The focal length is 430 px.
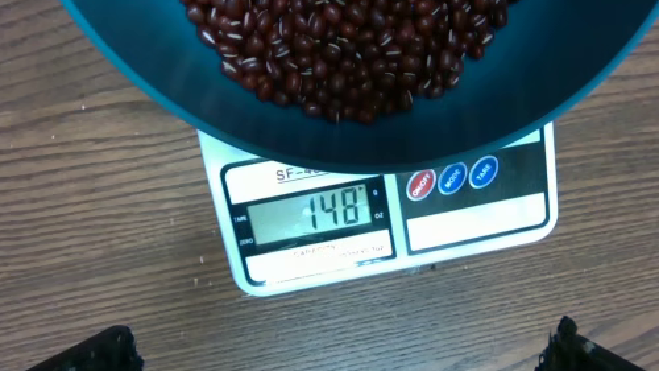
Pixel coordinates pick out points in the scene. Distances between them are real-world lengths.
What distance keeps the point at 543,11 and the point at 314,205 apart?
113 mm

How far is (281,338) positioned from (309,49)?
13.8 cm

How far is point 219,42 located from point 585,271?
0.202 m

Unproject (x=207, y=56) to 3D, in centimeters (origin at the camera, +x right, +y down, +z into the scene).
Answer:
(-4.1, -4.4, 14.9)

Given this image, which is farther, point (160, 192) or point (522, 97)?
point (160, 192)

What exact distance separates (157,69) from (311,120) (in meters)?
0.055

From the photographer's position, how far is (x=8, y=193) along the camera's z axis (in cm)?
20.3

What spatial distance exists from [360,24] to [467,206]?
0.094 meters

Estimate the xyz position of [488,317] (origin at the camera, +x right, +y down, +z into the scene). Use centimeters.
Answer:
(8.1, 6.7, 21.2)

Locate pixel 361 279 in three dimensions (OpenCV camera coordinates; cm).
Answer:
(1.6, 4.6, 21.0)

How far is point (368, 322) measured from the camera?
21.1cm

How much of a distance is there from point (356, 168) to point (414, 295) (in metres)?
0.127

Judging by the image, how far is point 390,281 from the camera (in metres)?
0.210

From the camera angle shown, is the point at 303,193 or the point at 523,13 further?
the point at 303,193

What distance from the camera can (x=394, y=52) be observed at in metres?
0.150

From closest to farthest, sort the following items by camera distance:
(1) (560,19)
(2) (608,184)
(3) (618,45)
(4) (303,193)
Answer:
(3) (618,45)
(1) (560,19)
(4) (303,193)
(2) (608,184)

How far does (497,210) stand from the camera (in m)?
0.192

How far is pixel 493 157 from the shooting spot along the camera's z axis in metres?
0.187

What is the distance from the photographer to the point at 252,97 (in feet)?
0.494

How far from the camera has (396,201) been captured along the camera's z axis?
18.9cm

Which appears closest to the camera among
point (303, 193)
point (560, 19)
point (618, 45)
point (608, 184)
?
point (618, 45)

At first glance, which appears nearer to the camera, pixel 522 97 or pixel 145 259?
pixel 522 97

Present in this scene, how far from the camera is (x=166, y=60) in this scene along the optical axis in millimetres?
123
